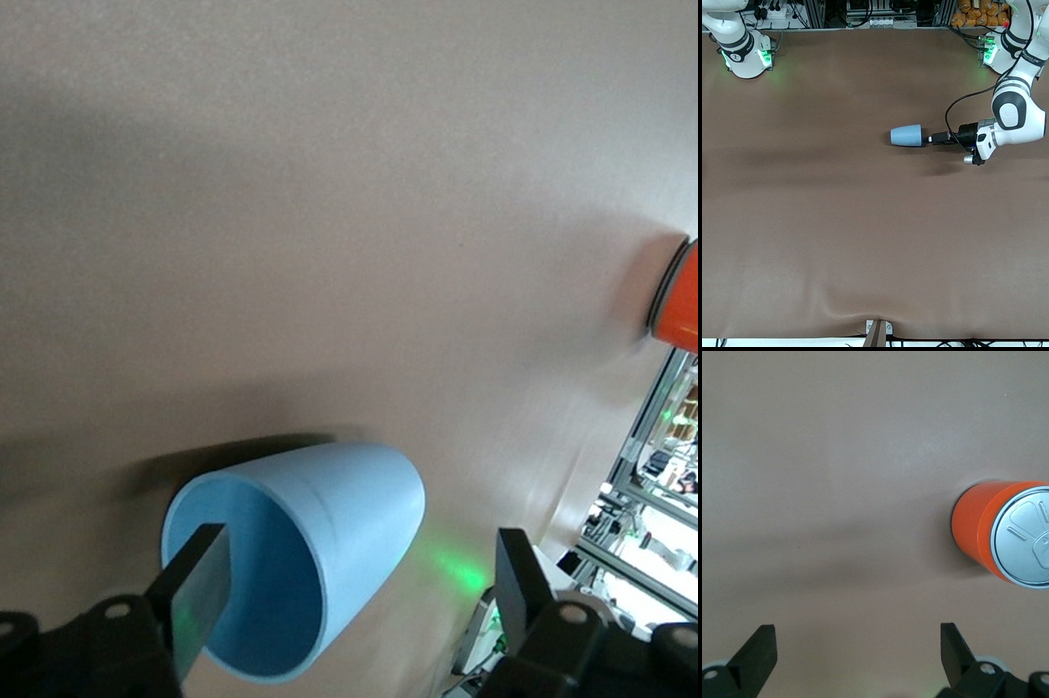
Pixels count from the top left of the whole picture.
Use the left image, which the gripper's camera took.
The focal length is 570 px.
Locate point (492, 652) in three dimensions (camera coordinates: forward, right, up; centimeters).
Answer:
(81.9, 21.4, -45.4)

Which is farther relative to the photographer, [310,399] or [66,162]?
[310,399]

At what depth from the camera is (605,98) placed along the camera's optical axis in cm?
38.7

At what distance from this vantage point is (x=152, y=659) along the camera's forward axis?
0.313 ft

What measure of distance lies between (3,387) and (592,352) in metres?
0.643

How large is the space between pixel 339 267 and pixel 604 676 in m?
0.181

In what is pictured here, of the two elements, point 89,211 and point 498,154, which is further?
point 498,154

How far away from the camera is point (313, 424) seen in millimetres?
276

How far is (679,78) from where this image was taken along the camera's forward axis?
501 mm

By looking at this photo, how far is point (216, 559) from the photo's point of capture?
15.0 cm

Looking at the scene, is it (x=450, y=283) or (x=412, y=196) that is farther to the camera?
(x=450, y=283)

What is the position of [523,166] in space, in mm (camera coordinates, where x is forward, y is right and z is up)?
(332, 105, 110)

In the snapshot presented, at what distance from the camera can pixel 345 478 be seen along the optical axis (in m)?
0.221

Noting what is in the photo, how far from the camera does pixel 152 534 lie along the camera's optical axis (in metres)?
0.222

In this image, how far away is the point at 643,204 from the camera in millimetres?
579

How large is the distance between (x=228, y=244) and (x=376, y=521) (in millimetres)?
118
